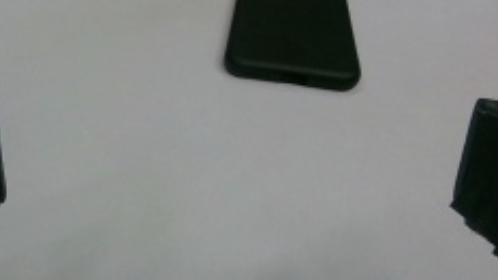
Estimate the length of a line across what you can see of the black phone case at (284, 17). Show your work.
Physical size ≈ 7.6 cm
Opposite edges: (233, 10), (351, 27)
Size in the image = sqrt((351 - 233)^2 + (27 - 10)^2) = 119 px
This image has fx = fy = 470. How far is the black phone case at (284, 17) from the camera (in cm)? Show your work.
Distance = focal length * physical size / size in the image = 470 * 7.6 / 119 = 30.0 cm
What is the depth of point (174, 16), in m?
0.316
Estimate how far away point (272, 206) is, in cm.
19.8
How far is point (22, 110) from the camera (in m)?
0.237
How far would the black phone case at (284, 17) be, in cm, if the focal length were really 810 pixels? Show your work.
Distance = focal length * physical size / size in the image = 810 * 7.6 / 119 = 51.7 cm
